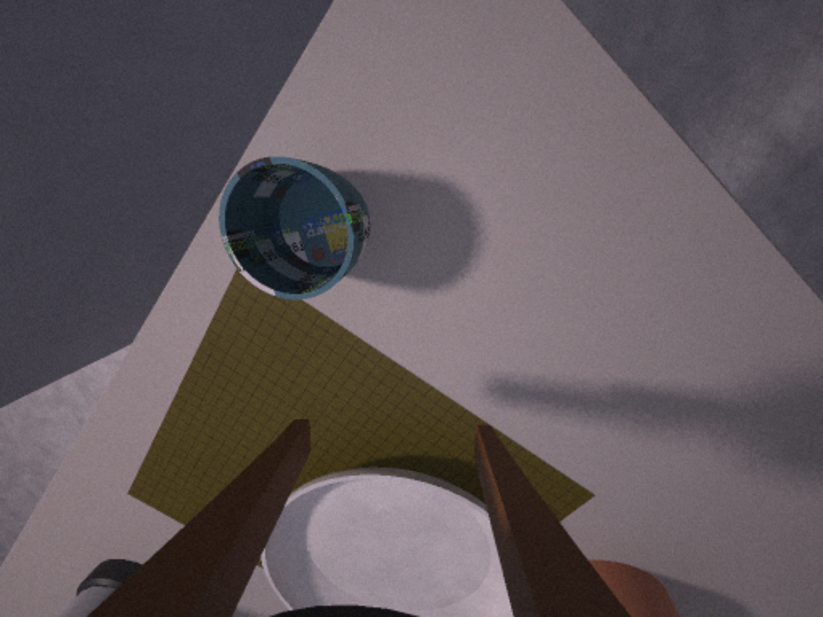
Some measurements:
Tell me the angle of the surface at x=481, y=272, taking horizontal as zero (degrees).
0
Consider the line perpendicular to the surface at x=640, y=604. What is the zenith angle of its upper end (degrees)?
90
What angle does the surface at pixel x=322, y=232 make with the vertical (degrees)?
90
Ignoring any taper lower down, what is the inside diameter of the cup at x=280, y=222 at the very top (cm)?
5.5
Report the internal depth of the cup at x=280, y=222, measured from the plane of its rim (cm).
4.3
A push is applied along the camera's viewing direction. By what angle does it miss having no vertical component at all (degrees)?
69
